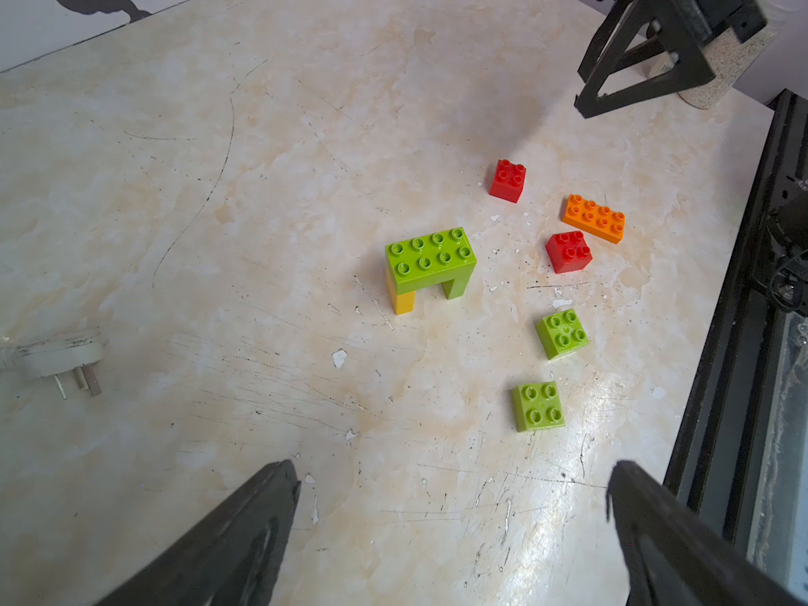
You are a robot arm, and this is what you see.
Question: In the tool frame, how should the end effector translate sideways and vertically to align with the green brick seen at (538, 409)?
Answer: 7.0 centimeters right / 10.3 centimeters down

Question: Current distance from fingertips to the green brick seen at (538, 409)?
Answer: about 17.9 centimeters

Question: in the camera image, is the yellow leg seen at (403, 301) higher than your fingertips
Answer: yes

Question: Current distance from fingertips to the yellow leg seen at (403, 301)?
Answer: about 18.6 centimeters

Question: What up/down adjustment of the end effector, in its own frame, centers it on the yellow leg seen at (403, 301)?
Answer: 4.3 centimeters down

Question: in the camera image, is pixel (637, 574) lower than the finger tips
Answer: yes

